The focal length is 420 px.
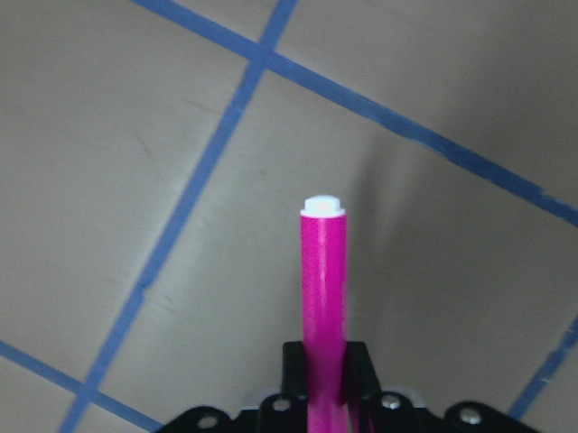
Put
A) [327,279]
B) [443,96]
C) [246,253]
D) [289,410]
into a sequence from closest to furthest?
[289,410] < [327,279] < [443,96] < [246,253]

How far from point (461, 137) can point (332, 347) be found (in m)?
0.145

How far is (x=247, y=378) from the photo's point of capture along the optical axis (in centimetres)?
25.9

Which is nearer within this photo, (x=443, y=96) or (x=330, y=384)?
(x=330, y=384)

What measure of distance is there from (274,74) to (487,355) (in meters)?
0.204

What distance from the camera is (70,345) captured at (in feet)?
0.865

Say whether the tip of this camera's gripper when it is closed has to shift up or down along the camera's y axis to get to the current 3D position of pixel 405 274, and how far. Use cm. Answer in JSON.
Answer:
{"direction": "up", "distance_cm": 2.4}

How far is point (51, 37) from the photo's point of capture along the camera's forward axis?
23.4 centimetres

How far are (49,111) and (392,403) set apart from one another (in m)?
0.238

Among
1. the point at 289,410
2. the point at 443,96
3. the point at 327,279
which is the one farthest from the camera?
the point at 443,96

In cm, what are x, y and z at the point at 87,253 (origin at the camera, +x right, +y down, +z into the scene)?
(-12.5, 2.3, 25.3)

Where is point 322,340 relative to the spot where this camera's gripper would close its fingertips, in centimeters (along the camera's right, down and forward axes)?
(-0.2, -1.6, -1.8)

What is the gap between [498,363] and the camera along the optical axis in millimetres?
246

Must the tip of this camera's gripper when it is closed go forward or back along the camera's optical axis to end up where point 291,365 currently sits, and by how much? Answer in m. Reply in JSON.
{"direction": "back", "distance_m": 0.022}

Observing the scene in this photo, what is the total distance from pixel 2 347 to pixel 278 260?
189 mm

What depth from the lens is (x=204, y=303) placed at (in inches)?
9.95

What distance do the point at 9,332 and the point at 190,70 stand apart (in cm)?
20.1

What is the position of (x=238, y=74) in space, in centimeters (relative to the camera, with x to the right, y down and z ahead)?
(-3.0, -7.8, 23.0)

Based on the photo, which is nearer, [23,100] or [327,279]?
[327,279]

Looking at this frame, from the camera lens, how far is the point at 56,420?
27.3cm

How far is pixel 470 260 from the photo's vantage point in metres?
0.237

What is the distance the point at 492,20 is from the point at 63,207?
0.859ft

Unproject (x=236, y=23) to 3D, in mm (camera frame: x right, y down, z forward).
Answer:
(-31, -104, 226)

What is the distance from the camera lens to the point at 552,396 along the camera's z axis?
9.71 inches

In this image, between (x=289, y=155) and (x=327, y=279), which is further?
(x=289, y=155)

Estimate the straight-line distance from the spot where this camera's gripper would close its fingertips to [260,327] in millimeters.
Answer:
98

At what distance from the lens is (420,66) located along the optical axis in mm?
223
